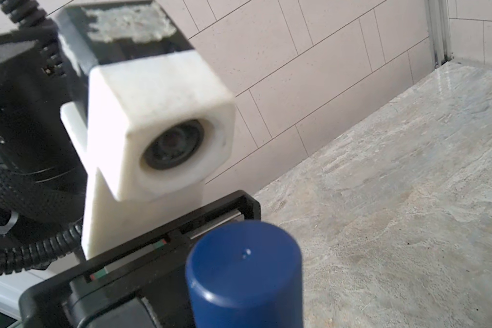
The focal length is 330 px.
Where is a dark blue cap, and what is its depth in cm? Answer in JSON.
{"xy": [243, 263], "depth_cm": 6.6}
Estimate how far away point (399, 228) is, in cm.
48.1
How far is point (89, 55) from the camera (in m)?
0.081
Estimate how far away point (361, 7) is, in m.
0.682
